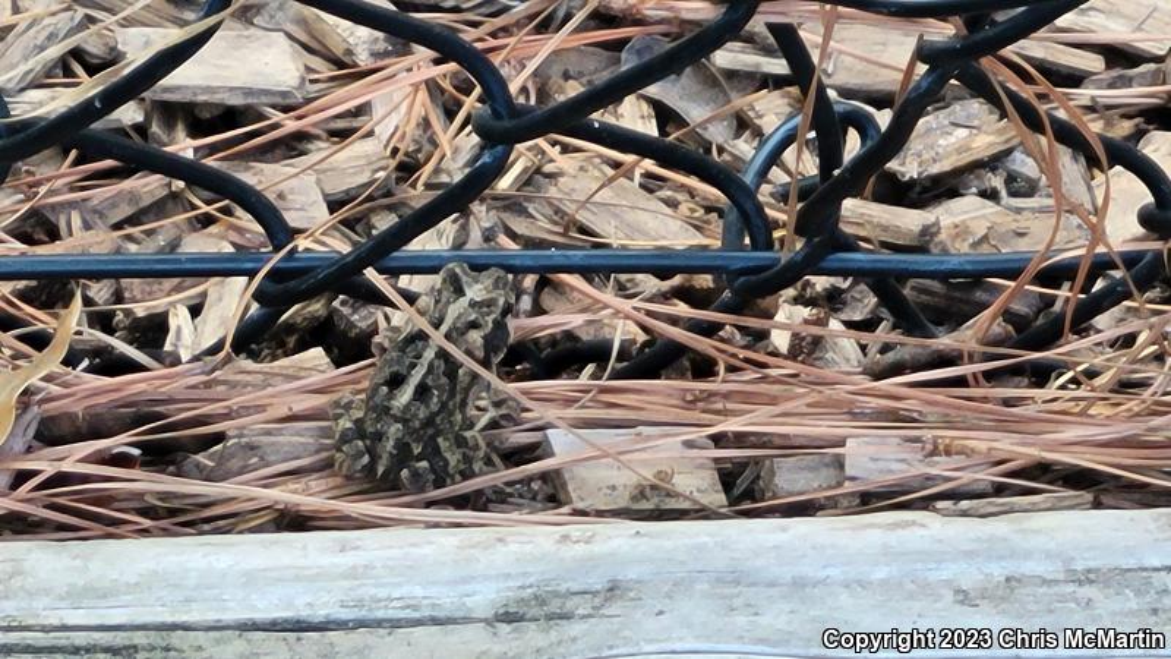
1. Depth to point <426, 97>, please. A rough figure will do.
It's roughly 40 cm from the lens.
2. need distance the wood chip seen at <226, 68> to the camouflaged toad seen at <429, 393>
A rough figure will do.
approx 11 cm
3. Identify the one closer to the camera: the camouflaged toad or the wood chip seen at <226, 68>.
The camouflaged toad is the nearer one.
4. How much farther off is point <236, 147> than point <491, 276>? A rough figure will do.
Roughly 8 cm farther from the camera.
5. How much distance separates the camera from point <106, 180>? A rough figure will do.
38 cm or so.
